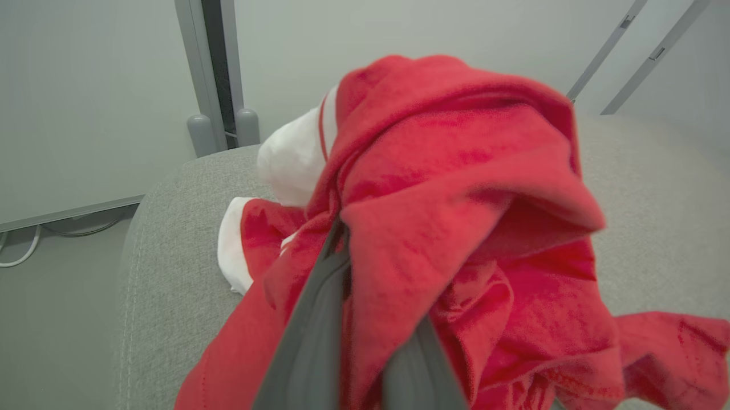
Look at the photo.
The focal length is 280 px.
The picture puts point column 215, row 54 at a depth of 415 millimetres.
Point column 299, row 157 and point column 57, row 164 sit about 537 millimetres from each other.
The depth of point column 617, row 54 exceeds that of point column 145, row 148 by 324 millimetres.
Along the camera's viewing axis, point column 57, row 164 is 417 millimetres out.
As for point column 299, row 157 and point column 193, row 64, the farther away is point column 193, row 64.
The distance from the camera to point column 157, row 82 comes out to 404 millimetres.
